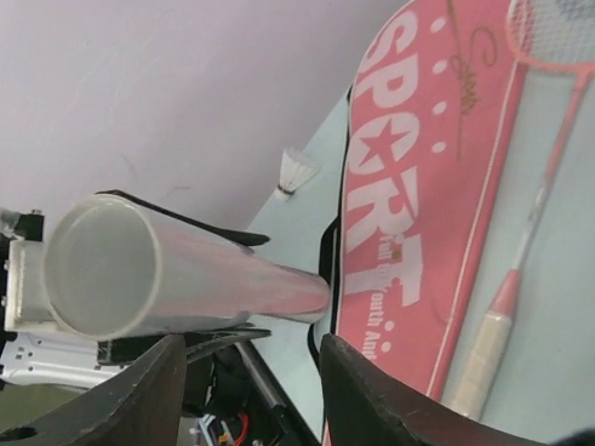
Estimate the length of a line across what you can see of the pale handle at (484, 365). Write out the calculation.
Real size ≈ 2.5 cm
Edges: (468, 359), (496, 370)
Size in the image = √((496 − 468)² + (370 − 359)²) = 30 px
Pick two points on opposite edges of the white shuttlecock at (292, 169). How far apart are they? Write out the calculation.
Real size ≈ 6.1 cm
Edges: (278, 184), (306, 156)
Size in the image = √((306 − 278)² + (184 − 156)²) = 40 px
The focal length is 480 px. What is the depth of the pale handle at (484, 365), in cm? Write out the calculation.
Distance from the camera = focal length × real size / size in the image = 480 × 2.5 / 30 = 40.0 cm
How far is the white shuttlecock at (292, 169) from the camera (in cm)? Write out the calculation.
Distance from the camera = focal length × real size / size in the image = 480 × 6.1 / 40 = 73.2 cm
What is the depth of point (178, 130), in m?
0.759
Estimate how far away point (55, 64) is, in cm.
64.5
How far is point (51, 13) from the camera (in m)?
0.615
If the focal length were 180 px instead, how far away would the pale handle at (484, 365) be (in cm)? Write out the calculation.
Distance from the camera = focal length × real size / size in the image = 180 × 2.5 / 30 = 15.0 cm
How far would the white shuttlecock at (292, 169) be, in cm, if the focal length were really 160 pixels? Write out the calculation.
Distance from the camera = focal length × real size / size in the image = 160 × 6.1 / 40 = 24.4 cm
